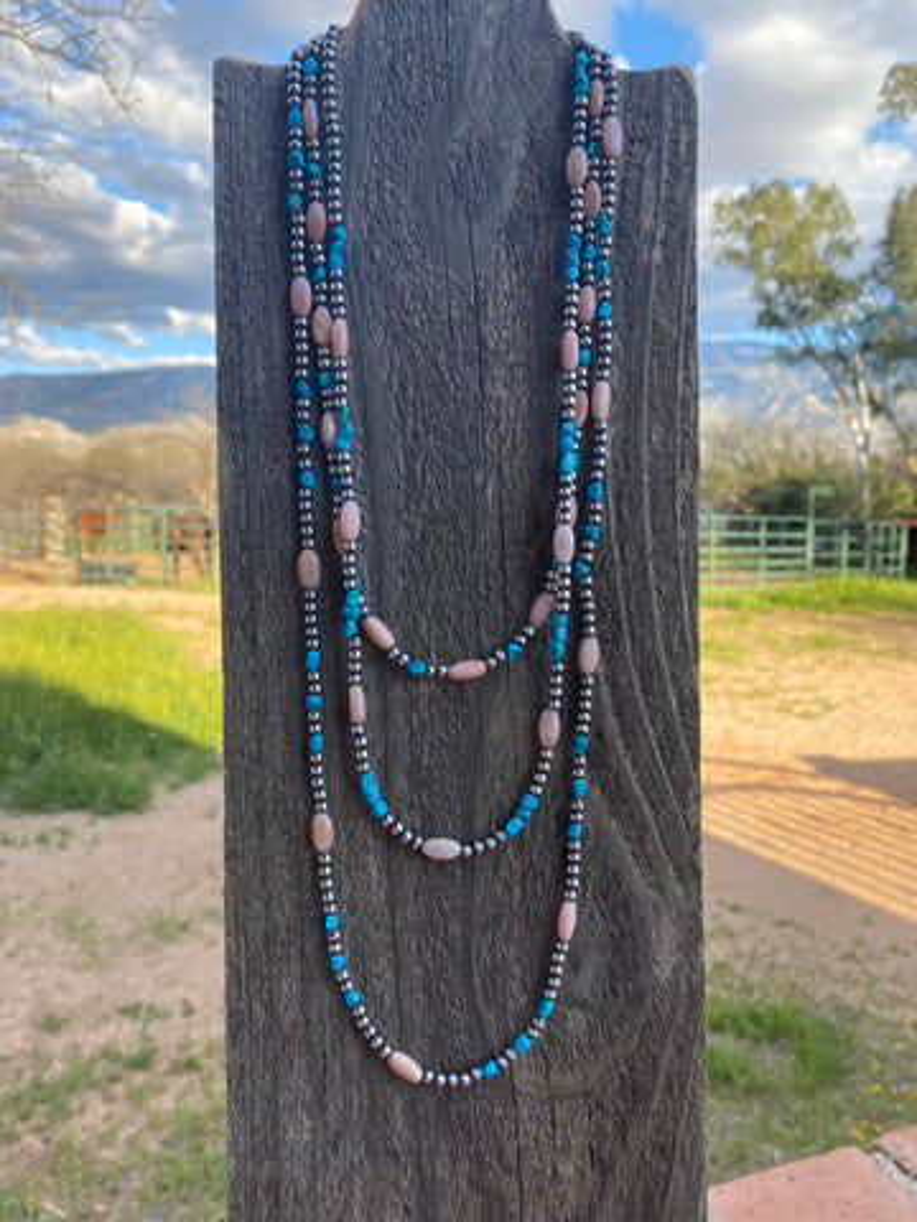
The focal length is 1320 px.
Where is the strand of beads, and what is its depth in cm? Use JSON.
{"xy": [334, 395], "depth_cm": 44.4}
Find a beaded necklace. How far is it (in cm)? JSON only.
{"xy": [347, 515], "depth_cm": 44.2}
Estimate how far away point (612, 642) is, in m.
0.463
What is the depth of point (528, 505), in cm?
45.6
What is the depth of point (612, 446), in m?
0.459
